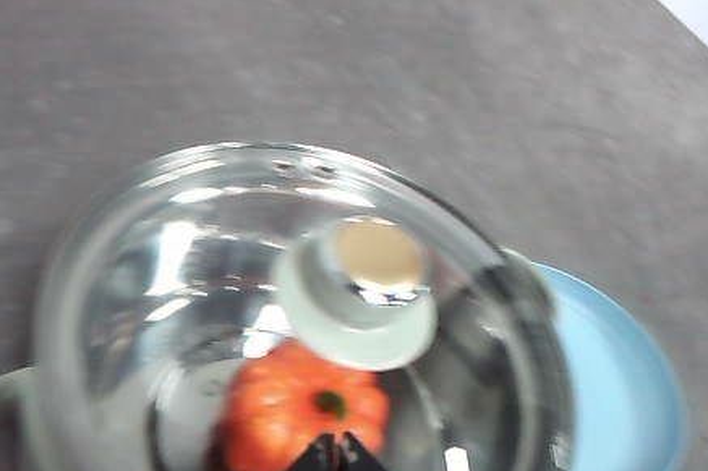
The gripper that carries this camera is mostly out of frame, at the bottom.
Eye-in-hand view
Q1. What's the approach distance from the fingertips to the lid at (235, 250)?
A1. 0.275 m ahead.

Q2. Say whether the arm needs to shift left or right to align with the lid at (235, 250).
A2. Should be left.

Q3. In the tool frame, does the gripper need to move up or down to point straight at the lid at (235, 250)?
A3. It's down in the gripper's frame.

